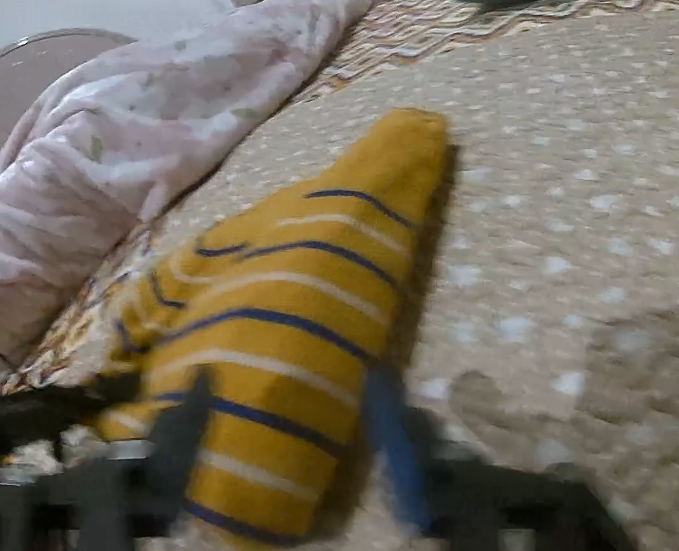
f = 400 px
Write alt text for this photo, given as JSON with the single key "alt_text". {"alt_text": "A gripper reaches towards a mustard-yellow striped garment lying on a beige patterned cover, with pale pink bedding beside it."}
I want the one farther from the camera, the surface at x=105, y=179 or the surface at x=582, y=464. surface at x=105, y=179
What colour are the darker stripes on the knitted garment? The darker stripes are navy blue.
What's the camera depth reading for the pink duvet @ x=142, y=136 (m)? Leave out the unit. 0.545
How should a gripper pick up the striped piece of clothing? Pinch a fold of the fabric gently and lift it slowly, taking care not to grab the bedding underneath.
